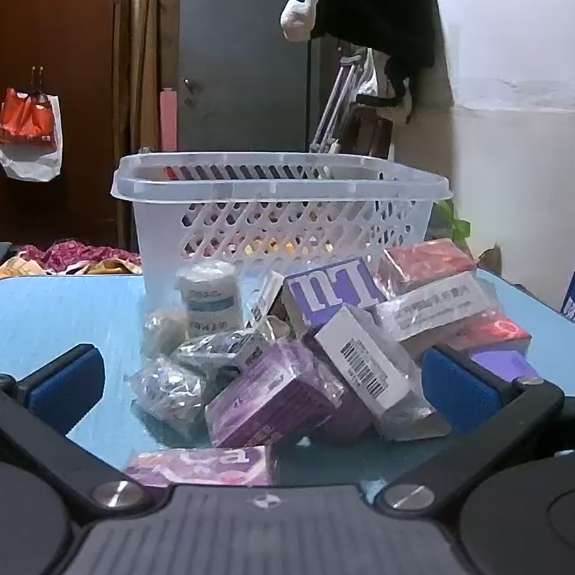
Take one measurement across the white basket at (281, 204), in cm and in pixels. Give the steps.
True size ≈ 25.6 cm
Edge pixels: (137, 233), (447, 181)
Size in pixels = √((447 - 137)² + (233 - 181)²) = 314 px
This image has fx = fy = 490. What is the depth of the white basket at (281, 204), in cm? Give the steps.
Depth = focal length × true size / size in pixels = 490 × 25.6 / 314 = 39.9 cm
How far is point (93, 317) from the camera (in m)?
0.42
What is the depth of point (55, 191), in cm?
234.1
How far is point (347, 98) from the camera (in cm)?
192.8
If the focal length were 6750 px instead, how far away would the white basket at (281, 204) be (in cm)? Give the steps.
Depth = focal length × true size / size in pixels = 6750 × 25.6 / 314 = 550.3 cm
